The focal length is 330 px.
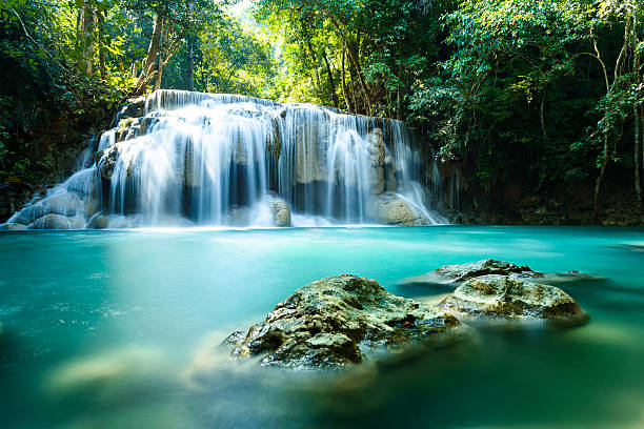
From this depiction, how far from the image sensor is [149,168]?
9719mm

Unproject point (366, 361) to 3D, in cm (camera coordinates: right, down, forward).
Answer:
(22, 71, 157)

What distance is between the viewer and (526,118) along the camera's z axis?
13.5m

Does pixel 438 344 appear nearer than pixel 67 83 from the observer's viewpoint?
Yes

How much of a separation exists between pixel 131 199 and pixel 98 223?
106cm

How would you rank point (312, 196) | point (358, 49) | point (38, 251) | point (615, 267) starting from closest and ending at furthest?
1. point (615, 267)
2. point (38, 251)
3. point (312, 196)
4. point (358, 49)

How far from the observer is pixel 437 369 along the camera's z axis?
152 centimetres

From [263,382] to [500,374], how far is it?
42.4 inches

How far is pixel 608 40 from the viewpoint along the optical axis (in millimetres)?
12703

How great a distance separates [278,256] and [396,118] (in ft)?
40.4

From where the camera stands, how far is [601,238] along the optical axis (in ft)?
26.5

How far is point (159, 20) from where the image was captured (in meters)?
13.1

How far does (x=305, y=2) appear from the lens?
13.9 metres

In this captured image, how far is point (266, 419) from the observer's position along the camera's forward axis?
1.18 meters

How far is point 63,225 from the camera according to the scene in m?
8.88

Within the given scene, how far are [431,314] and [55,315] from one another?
2.65 m

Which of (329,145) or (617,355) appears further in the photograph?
(329,145)

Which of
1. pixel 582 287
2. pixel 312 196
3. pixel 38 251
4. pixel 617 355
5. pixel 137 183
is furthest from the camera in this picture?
pixel 312 196

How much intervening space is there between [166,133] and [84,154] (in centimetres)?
327

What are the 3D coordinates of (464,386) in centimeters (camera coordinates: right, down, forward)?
(61, 74, 140)

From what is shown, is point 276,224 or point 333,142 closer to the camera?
point 276,224

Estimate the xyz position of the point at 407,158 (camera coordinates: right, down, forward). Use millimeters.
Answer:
(3734, -2451, 14188)

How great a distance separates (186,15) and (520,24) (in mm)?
12124
